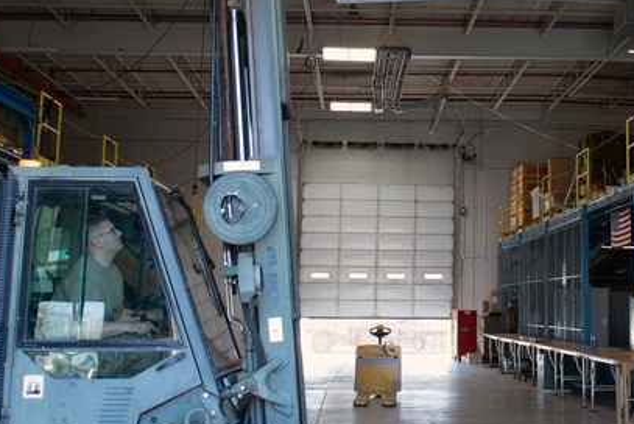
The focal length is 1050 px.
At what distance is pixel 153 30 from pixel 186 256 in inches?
785

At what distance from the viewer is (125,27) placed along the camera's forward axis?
26192mm

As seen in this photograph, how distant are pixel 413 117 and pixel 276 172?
28.3 m

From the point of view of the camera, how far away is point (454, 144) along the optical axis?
34.9 metres

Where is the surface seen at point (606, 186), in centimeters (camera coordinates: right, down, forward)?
(598, -50, 2124)

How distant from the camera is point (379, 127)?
114 ft

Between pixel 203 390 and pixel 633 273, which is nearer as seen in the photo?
pixel 203 390

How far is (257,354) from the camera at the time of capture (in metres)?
6.86

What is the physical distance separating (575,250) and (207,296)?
17.3 m

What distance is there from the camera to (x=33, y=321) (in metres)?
6.66

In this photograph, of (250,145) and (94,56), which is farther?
(94,56)

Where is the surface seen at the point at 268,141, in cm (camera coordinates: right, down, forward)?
(-30, -46, 687)

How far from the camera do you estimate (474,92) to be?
32.3m

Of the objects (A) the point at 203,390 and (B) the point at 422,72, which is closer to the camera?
(A) the point at 203,390

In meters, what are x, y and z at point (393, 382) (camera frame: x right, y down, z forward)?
(1.47, 3.19, 20.21)

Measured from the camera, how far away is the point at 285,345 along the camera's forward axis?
22.0ft

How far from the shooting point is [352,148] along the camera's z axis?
115 ft

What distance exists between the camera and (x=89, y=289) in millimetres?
6655

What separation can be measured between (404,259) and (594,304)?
12868mm

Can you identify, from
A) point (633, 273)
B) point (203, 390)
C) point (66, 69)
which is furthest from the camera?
point (66, 69)

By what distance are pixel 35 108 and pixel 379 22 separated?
8.99 metres

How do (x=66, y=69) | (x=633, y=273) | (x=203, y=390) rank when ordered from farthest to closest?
(x=66, y=69) → (x=633, y=273) → (x=203, y=390)

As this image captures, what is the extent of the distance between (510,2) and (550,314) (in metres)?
7.55
